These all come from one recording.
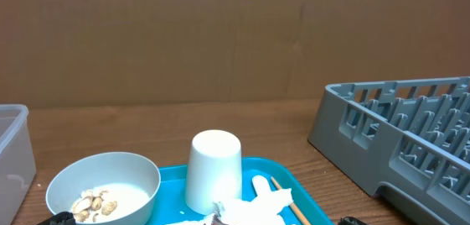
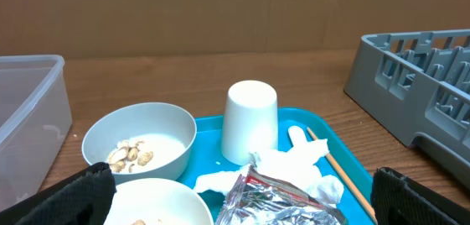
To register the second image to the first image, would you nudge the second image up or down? down
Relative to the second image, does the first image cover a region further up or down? up
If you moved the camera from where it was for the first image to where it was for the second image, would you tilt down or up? down
